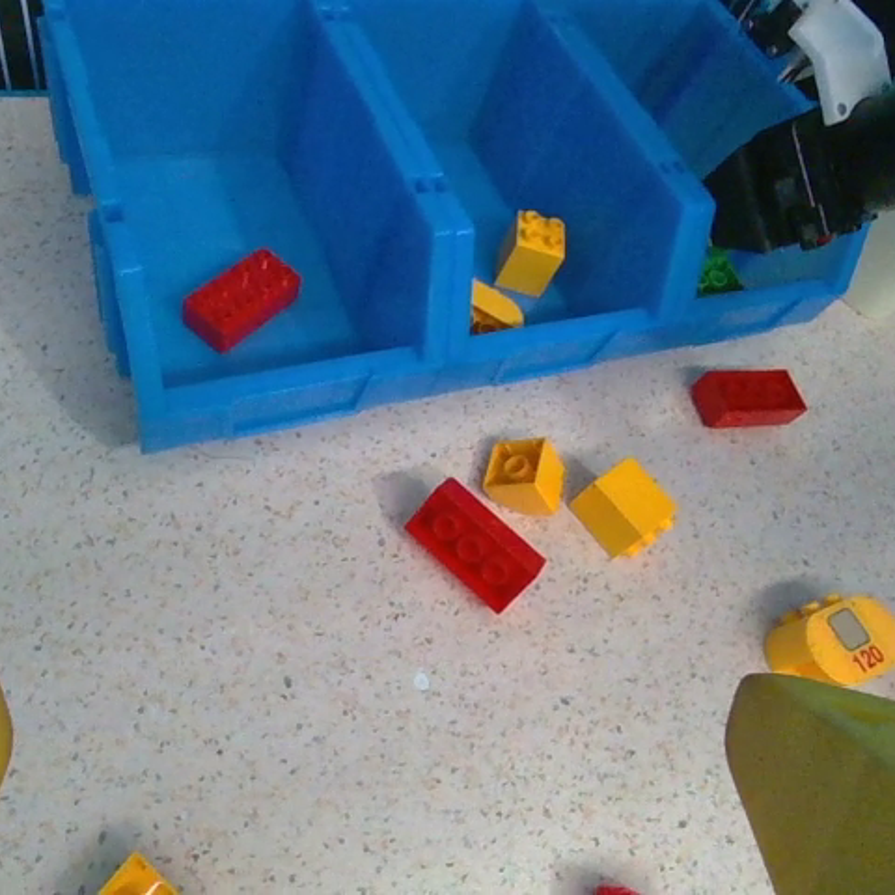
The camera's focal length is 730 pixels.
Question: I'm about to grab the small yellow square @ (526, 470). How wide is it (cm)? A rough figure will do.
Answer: approximately 4 cm

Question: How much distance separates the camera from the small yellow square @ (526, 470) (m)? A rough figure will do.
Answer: approximately 0.39 m

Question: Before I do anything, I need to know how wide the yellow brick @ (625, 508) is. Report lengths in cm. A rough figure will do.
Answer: approximately 4 cm

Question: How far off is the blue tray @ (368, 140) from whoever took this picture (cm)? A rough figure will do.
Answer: approximately 37 cm

